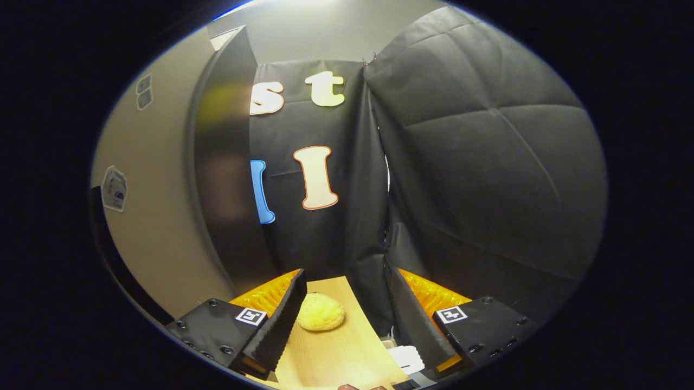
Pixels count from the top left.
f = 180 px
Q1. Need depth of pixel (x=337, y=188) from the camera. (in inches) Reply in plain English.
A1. From the viewpoint of this photo, pixel (x=337, y=188) is 31.2 in away.

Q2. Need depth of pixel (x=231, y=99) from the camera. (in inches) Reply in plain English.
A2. From the viewpoint of this photo, pixel (x=231, y=99) is 11.1 in away.

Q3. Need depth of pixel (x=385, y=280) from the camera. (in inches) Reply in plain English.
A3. From the viewpoint of this photo, pixel (x=385, y=280) is 32.5 in away.

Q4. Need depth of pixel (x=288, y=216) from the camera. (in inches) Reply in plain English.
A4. From the viewpoint of this photo, pixel (x=288, y=216) is 28.3 in away.

